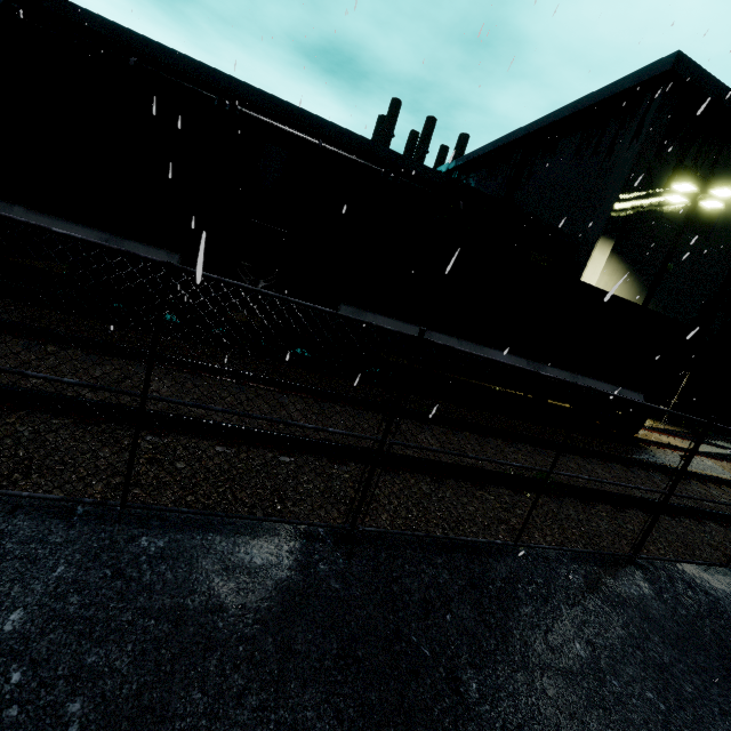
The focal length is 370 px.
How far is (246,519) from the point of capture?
336cm

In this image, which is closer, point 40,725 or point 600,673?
point 40,725

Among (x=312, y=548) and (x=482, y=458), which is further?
(x=482, y=458)

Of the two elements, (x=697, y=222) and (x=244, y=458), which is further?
(x=697, y=222)

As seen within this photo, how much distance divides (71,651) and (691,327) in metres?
15.0

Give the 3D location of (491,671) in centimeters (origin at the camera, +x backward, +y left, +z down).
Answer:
(-319, -110, 266)

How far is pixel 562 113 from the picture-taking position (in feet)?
71.6

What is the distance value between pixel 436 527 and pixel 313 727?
2370 millimetres

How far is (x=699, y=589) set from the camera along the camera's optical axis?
16.4ft

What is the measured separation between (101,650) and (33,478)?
173 centimetres

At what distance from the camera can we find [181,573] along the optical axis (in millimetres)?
2783

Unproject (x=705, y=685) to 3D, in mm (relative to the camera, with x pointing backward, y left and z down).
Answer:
(-3787, -3521, 3320)

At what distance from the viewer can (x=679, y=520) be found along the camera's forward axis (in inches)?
261

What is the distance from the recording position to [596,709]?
3.15m

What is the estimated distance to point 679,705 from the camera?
3.46 meters

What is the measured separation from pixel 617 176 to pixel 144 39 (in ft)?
82.2

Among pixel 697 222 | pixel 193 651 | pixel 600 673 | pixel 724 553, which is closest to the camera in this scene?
pixel 193 651

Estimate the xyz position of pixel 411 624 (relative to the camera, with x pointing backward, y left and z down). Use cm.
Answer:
(-327, -41, 231)

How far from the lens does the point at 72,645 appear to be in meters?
2.14

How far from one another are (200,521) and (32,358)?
12.2 ft

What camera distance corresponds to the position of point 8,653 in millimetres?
2014

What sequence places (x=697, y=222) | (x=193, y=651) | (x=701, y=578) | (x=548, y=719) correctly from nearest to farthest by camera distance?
(x=193, y=651) → (x=548, y=719) → (x=701, y=578) → (x=697, y=222)

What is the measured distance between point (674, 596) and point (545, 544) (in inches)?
74.5
